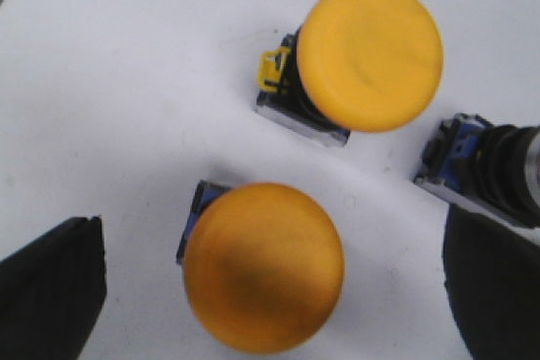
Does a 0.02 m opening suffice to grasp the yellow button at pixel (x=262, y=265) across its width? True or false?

false

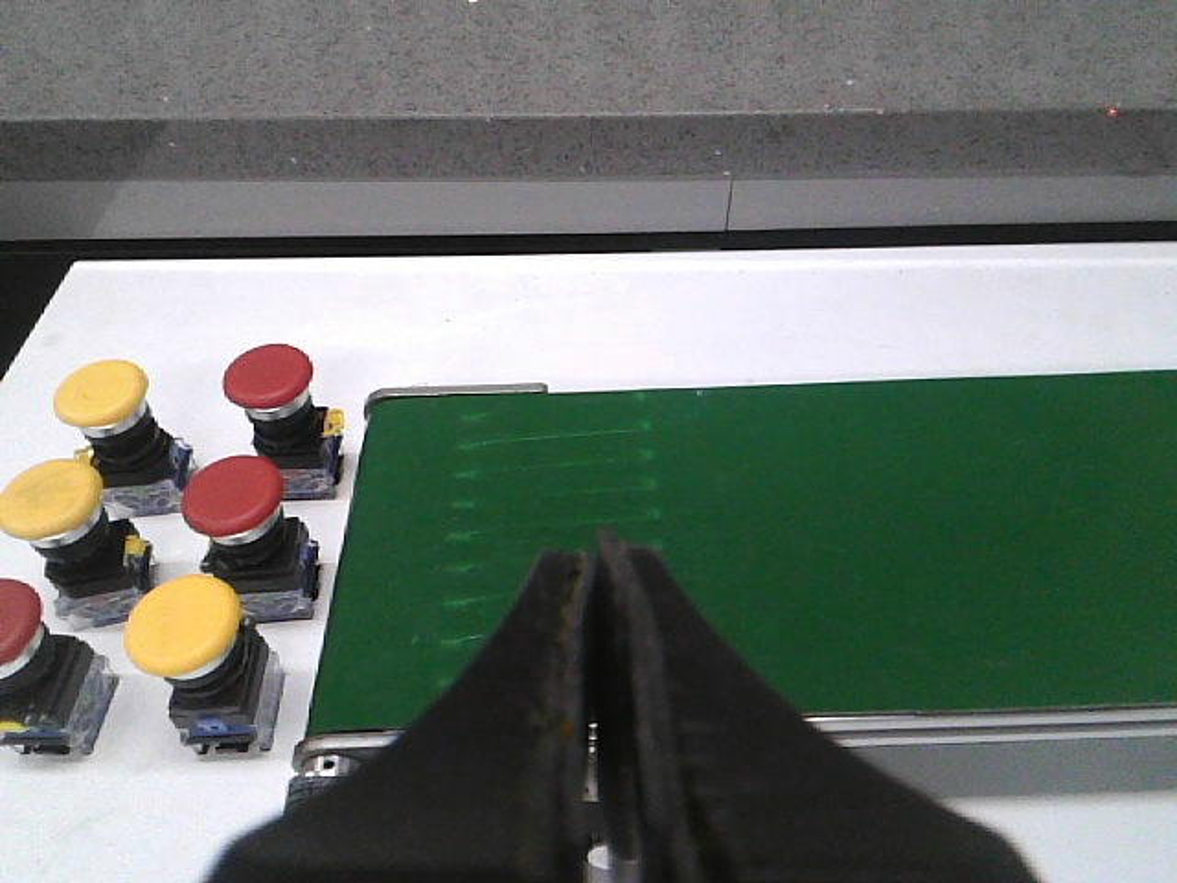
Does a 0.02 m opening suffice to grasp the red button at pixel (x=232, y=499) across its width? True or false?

false

